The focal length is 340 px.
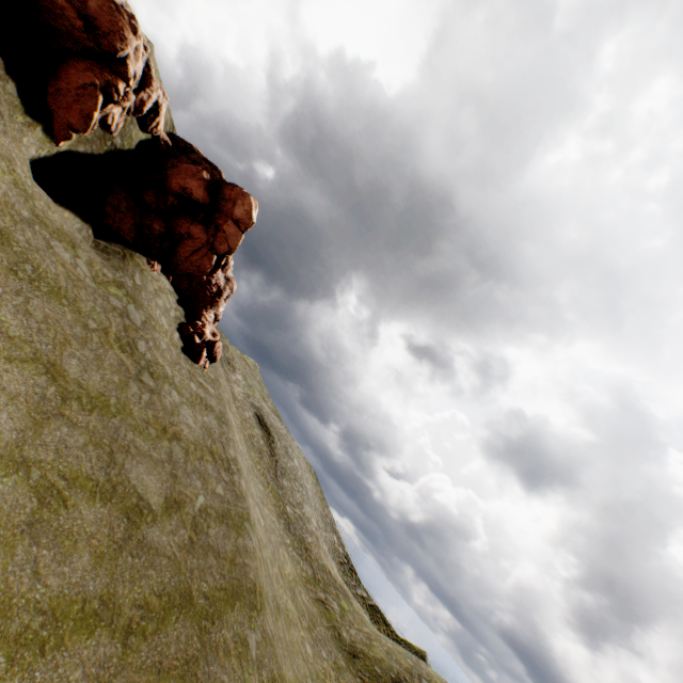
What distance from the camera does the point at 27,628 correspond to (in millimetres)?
7191

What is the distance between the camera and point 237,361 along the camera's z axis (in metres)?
55.1

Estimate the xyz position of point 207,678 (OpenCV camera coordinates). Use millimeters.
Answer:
(-4161, 10460, 10609)

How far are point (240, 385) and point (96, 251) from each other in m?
33.0

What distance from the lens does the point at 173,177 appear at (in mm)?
22000

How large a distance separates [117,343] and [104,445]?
4.83 m

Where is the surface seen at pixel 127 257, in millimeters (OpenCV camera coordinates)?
(-11454, -4485, 18281)

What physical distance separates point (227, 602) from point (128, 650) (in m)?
4.68

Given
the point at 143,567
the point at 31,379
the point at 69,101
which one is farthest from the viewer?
the point at 69,101

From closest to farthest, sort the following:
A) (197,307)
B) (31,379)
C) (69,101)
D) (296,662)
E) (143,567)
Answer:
1. (31,379)
2. (143,567)
3. (69,101)
4. (296,662)
5. (197,307)

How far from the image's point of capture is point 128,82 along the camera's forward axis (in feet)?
51.6

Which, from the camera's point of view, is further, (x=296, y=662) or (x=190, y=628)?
(x=296, y=662)

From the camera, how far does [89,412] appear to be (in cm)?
1152

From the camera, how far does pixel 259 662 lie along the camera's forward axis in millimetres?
13164

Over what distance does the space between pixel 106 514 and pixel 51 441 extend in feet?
8.95

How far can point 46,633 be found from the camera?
24.6 ft

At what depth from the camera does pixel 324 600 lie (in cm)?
2822

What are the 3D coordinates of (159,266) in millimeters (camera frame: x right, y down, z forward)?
(-11206, -4633, 21031)

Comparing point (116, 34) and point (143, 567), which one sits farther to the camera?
point (116, 34)

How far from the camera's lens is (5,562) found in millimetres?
7355

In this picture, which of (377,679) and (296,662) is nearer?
(296,662)

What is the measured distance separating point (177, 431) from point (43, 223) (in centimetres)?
986

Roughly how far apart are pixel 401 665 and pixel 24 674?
2952 centimetres
